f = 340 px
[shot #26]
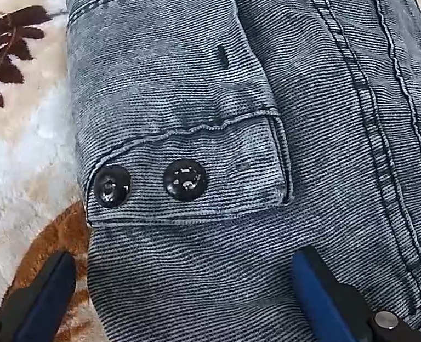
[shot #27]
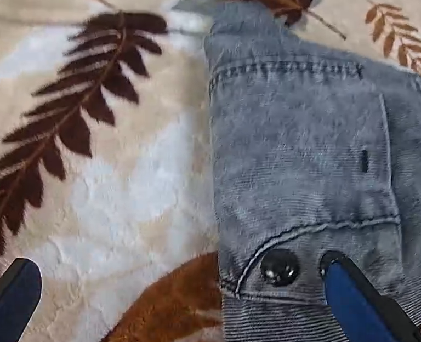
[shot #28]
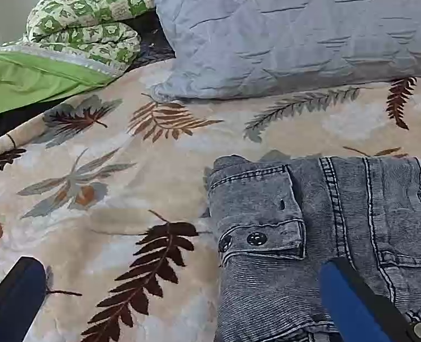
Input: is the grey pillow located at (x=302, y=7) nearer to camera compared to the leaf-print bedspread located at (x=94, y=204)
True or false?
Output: False
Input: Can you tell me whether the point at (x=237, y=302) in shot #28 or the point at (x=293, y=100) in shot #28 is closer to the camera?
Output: The point at (x=237, y=302) in shot #28
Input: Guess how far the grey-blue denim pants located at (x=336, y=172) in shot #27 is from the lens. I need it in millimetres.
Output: Around 141 millimetres
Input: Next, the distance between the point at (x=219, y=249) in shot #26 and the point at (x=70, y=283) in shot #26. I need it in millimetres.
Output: Around 51 millimetres
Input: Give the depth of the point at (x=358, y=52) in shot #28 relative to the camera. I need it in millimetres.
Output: Around 511 millimetres
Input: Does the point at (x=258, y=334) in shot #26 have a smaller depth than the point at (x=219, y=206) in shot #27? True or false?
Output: True
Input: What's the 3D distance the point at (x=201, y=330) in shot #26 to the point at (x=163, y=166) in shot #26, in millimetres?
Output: Around 57 millimetres
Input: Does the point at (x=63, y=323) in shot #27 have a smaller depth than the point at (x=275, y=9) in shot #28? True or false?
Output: True
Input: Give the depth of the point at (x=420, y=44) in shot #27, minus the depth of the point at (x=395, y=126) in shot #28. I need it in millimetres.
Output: -153 millimetres
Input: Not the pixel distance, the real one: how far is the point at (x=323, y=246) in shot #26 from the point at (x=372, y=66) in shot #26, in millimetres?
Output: Around 86 millimetres
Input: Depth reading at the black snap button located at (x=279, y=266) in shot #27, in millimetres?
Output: Around 125 millimetres
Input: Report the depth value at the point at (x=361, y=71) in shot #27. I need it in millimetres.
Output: Around 165 millimetres
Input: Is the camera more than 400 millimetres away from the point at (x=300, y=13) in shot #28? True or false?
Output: True
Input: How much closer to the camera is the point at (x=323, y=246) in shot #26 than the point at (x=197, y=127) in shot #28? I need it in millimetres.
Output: 402 millimetres
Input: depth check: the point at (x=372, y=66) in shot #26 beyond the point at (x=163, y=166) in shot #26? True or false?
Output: True
